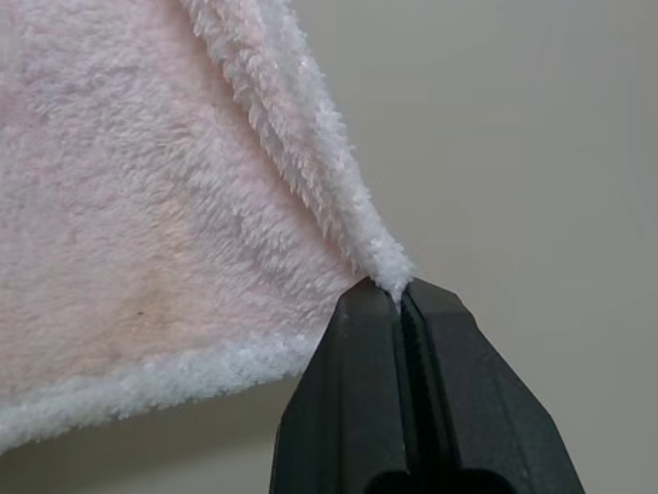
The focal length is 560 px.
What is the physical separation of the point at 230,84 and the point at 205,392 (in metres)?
0.056

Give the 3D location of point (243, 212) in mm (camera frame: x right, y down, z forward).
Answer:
(-16, -6, 104)

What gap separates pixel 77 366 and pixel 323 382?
0.173 ft

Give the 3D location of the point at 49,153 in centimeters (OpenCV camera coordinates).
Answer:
(-5.2, -1.7, 10.4)

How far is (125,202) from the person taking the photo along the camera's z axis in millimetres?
105

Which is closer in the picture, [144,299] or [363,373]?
[363,373]

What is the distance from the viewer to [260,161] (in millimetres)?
104

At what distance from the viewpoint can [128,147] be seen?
105 millimetres

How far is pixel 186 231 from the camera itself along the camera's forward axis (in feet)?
0.345

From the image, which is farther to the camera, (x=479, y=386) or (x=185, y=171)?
(x=185, y=171)

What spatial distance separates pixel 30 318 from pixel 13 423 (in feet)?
0.059

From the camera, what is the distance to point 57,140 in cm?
10.4

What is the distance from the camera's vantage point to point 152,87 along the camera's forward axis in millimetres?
105

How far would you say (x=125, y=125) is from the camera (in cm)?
10.5

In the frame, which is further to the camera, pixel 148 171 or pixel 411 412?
pixel 148 171

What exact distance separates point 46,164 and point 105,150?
0.036ft

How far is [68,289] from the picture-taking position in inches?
4.01

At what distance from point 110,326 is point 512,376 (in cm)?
6.9

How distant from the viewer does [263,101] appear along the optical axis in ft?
0.327

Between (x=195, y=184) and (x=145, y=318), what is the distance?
26 millimetres

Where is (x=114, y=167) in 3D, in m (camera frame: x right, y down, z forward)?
(-0.040, -0.015, 0.105)
